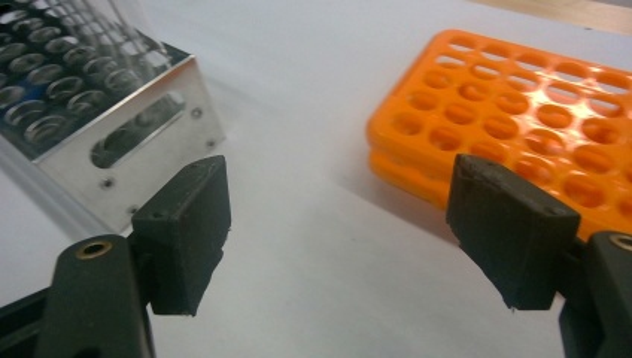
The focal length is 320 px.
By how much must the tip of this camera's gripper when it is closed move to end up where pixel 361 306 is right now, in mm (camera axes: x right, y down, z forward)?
(16, 60, 61)

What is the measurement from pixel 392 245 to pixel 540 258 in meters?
0.121

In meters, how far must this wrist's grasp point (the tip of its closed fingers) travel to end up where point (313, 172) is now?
0.116

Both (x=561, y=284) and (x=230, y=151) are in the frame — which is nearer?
(x=561, y=284)

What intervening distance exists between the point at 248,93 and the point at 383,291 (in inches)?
7.77

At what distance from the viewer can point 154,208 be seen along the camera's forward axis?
73 mm

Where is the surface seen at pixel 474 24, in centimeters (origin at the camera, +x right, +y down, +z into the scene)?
(15.9, -15.5, 32.0)

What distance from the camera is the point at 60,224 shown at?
0.217 metres

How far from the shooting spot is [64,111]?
0.561 feet

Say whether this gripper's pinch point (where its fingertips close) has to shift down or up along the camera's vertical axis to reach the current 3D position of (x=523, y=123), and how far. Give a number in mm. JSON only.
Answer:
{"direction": "up", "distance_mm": 40}

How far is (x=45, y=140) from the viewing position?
0.521 ft

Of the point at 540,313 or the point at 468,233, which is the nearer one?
the point at 468,233

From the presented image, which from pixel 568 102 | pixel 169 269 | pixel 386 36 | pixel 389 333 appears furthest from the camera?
pixel 386 36

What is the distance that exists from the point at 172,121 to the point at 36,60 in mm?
92

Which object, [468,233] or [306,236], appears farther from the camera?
[306,236]

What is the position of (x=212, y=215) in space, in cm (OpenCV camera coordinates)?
(-2.8, 1.0, 8.7)

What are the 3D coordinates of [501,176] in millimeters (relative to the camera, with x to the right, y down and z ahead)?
(50, -1, 86)

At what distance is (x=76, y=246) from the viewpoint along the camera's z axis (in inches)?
2.68

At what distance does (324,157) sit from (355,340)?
0.122 m

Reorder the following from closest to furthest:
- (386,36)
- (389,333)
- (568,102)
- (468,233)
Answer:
1. (468,233)
2. (389,333)
3. (568,102)
4. (386,36)

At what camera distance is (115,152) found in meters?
0.185

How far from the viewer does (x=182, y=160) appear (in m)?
0.224

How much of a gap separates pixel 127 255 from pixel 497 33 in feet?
1.178

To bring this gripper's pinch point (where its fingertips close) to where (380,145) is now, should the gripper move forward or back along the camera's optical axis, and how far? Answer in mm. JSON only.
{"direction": "forward", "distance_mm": 72}

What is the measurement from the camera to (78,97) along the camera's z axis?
0.177 meters

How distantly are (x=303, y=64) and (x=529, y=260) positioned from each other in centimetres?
26.6

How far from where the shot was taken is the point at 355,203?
0.211 meters
